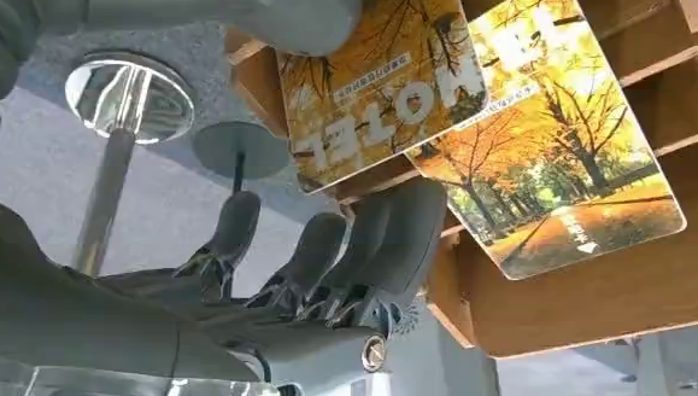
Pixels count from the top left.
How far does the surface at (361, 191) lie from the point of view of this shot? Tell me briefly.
Maybe 158 mm.
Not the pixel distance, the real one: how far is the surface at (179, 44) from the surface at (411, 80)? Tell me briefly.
I get 1211 mm.
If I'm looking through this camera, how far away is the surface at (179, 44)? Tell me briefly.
The surface at (179, 44) sits about 1216 mm away.
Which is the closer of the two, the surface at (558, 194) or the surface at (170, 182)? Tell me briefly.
Going with the surface at (558, 194).
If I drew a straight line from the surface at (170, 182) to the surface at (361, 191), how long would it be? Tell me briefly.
Looks like 1692 mm.
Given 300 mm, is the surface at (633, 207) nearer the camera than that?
Yes
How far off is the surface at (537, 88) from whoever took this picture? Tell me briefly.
It's roughly 129 mm from the lens.
